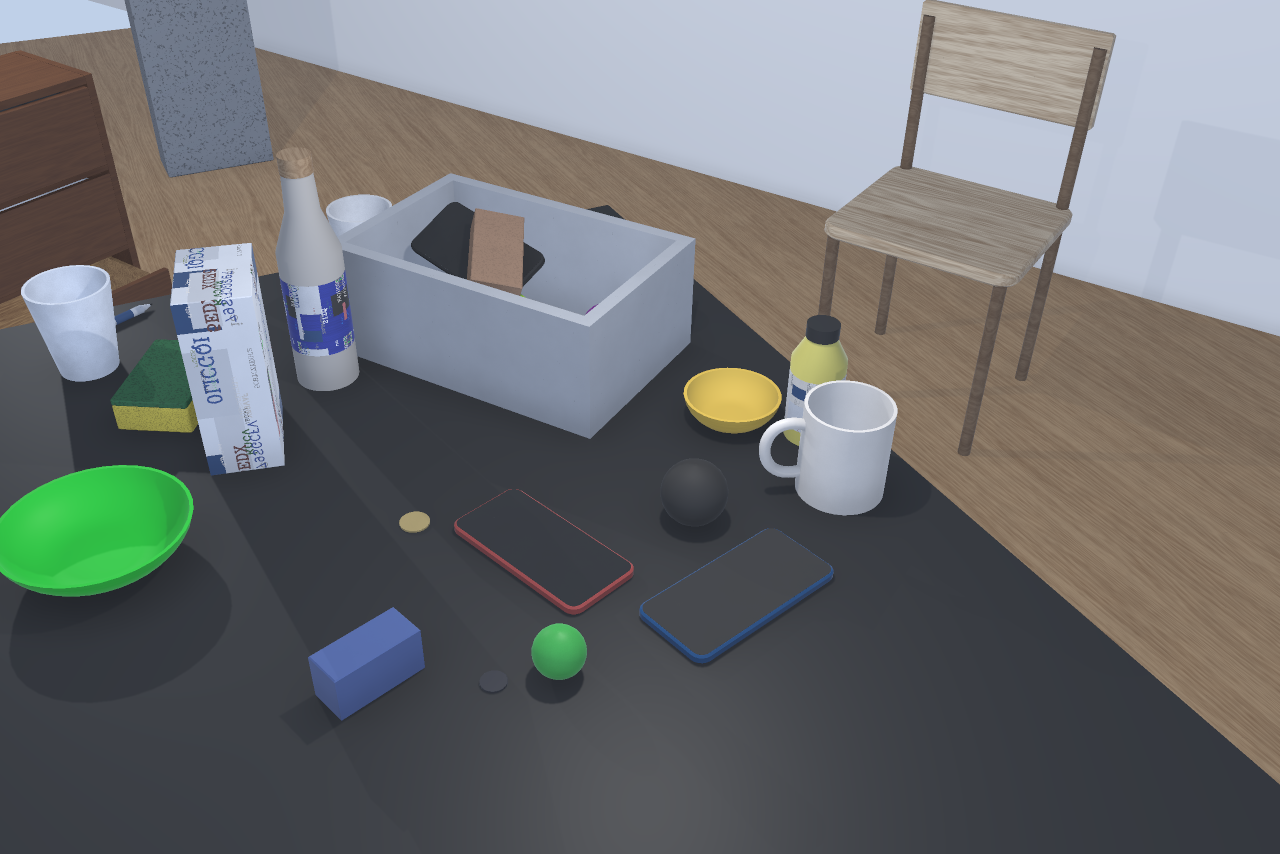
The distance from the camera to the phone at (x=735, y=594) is nine hundred twenty-one millimetres.
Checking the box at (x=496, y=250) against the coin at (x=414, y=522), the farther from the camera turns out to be the box.
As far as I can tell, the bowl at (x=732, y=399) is one thousand one hundred forty-seven millimetres from the camera.
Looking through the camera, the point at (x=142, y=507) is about nine hundred eighty-nine millimetres away.
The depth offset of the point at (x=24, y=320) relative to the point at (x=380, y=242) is one thousand one hundred twenty-one millimetres.
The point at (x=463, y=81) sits four thousand three hundred forty-five millimetres from the camera.
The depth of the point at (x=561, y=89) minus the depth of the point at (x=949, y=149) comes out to six hundred ninety-four millimetres.
